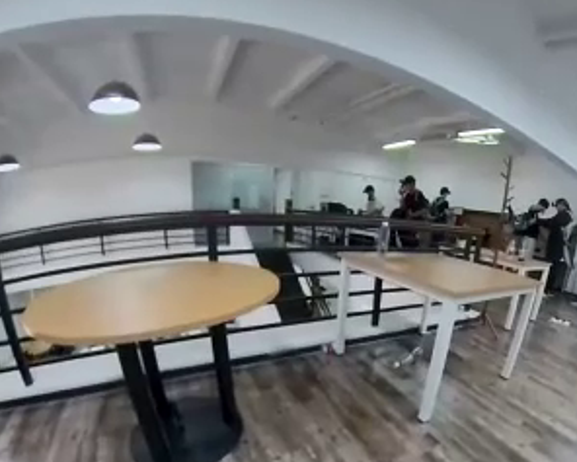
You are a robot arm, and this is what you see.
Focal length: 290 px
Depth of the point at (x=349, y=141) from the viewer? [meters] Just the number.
7.308
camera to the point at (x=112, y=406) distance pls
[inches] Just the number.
56.2
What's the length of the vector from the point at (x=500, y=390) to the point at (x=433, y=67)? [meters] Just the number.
2.557
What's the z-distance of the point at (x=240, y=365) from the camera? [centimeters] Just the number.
186.0
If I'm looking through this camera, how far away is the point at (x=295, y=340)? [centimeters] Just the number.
206.4
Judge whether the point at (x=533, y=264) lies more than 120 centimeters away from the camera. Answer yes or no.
yes
